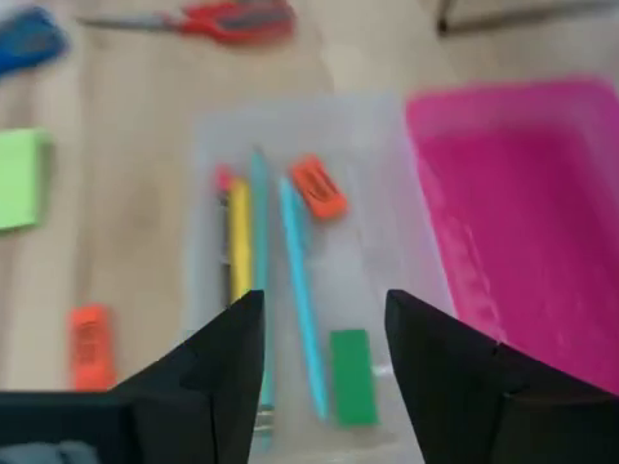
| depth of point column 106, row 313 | 24.4cm |
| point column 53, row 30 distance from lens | 35.3cm |
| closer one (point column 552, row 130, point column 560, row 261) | point column 560, row 261 |
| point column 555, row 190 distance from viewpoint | 28.0cm |
